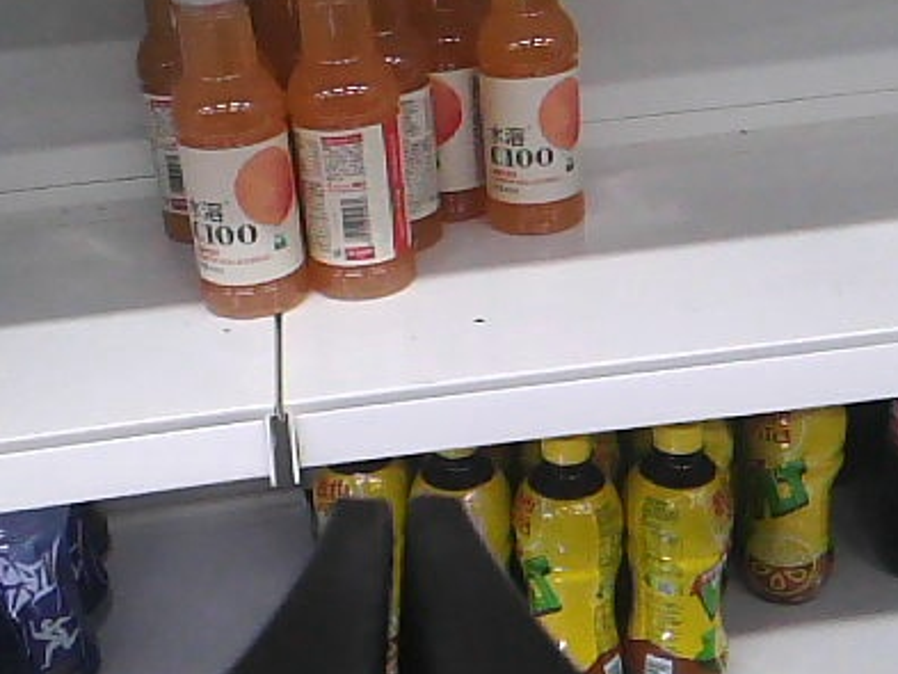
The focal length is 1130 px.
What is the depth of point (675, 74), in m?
0.864
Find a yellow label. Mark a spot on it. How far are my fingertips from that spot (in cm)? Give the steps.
Where the fingertips would meet: at (396, 581), depth ≈ 12.0 cm
Yellow label: at (570, 540), depth ≈ 69.0 cm
Forward = object depth - fingertip depth = 69.0 - 12.0 = 57.0 cm
Right of the fingertips ≈ 10.7 cm
Down from the fingertips ≈ 11.7 cm
Straight-line distance = √(forward² + right² + down²) = √(57.0² + 10.7² + 11.7²) = 59.2 cm
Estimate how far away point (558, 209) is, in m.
0.727
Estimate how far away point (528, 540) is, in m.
0.703
